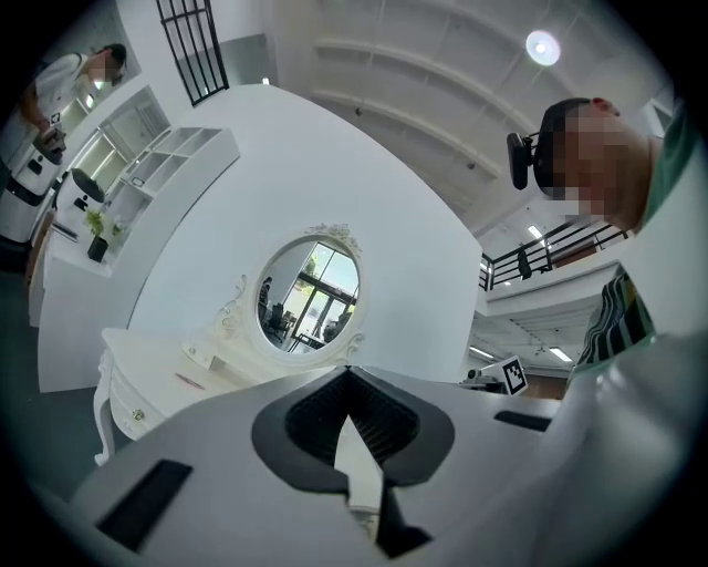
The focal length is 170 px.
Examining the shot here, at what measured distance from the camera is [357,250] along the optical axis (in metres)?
0.806

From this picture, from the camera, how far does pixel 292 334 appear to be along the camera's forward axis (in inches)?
27.82

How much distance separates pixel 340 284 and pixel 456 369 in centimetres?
80.8

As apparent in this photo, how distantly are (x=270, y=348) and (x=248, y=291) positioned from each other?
0.270 meters

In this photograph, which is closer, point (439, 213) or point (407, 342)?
point (407, 342)

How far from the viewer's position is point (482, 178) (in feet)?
11.693

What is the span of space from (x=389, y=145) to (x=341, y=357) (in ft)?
17.876

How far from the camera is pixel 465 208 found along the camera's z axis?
4.355m

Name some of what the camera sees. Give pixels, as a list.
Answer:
- mirror (310, 292)

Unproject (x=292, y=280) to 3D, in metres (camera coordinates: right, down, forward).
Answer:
(-0.292, -0.014, 0.774)

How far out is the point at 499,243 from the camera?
368.3 centimetres

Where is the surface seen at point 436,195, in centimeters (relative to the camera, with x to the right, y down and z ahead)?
(62.7, -66.9, 110.7)

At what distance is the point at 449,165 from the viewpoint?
3.744 m

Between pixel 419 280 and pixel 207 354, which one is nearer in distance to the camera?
pixel 207 354

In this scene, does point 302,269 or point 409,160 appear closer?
point 302,269

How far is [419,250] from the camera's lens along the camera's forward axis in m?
0.923

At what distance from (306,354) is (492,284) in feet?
13.186

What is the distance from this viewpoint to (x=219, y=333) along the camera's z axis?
614 millimetres
